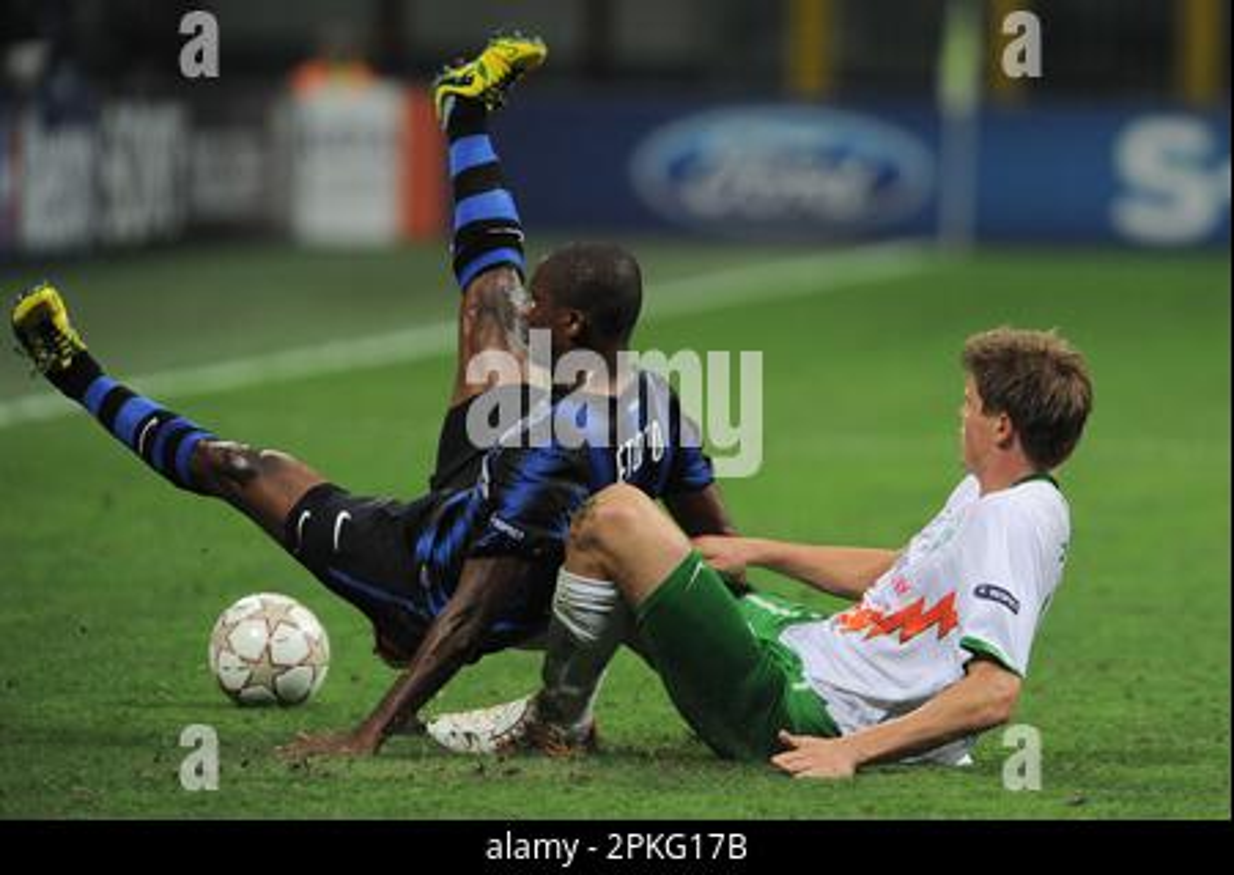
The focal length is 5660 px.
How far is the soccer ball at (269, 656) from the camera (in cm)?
1504.7
